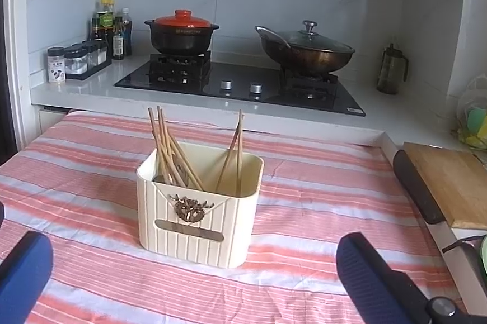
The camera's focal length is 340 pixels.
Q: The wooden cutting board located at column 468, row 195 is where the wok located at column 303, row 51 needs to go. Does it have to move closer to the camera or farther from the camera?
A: Closer.
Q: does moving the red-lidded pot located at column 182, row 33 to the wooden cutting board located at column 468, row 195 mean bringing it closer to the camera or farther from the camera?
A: Closer.
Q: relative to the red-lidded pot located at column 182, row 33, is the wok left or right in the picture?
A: Right.
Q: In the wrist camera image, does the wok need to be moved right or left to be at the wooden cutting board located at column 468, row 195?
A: Right.
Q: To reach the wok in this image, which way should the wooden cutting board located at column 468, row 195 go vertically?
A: Up.
